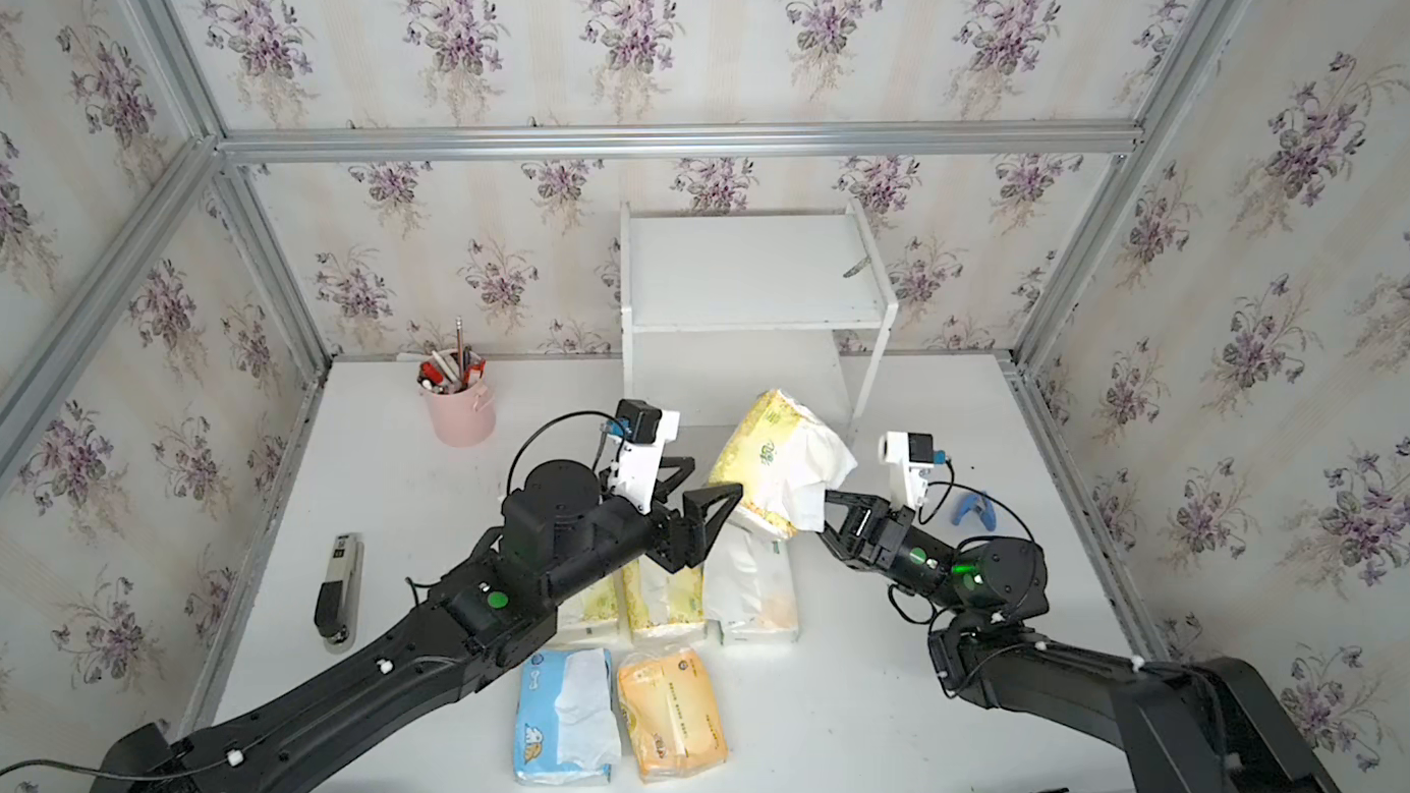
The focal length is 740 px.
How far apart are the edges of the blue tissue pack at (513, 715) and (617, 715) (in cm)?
11.4
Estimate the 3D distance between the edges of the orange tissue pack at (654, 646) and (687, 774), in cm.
14.1
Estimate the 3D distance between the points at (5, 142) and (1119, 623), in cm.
131.8
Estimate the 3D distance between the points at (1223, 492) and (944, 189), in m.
0.52
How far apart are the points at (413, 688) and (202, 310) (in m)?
0.71
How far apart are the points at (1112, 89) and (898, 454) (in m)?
0.61
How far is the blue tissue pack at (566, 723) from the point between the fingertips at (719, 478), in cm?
32.2
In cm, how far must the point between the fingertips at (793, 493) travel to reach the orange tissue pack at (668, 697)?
29.1
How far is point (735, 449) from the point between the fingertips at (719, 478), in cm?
3.2
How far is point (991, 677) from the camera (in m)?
0.64
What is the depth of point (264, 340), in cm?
111.7
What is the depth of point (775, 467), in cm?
69.6
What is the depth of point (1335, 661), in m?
0.74
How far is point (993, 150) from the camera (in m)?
1.02
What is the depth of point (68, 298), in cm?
72.9
